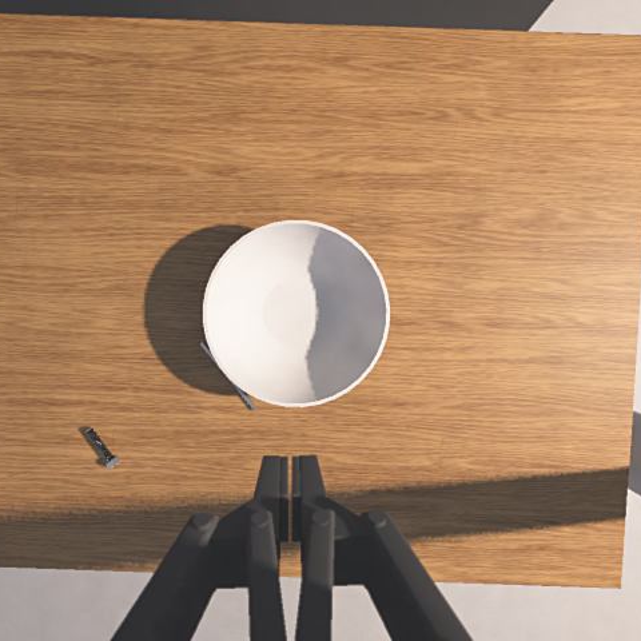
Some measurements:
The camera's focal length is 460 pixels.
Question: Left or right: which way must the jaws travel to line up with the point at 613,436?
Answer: right

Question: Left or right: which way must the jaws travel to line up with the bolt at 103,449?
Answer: left

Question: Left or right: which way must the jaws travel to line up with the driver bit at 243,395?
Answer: left

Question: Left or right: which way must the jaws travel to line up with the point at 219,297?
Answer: left

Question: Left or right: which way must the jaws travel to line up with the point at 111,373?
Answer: left

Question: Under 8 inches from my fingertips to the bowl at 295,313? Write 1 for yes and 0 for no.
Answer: 0

